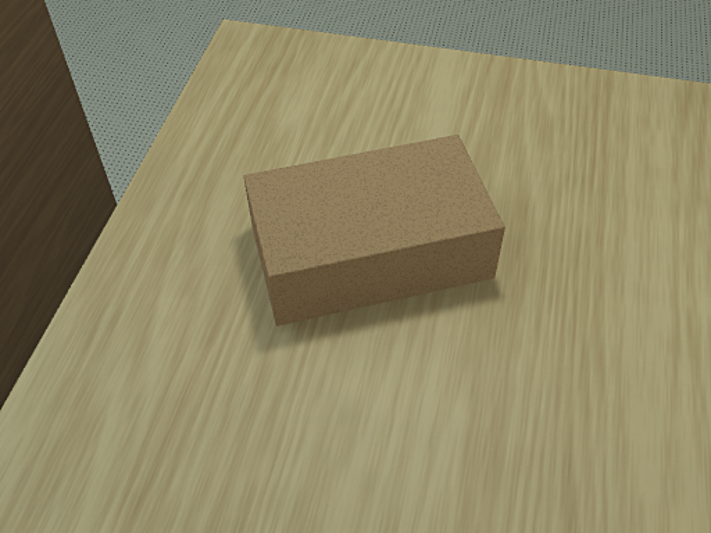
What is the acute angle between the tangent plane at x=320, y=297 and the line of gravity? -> About 0 deg
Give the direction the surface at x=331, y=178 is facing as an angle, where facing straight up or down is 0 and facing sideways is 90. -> About 0 deg
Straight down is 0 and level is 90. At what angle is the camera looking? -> About 39 deg
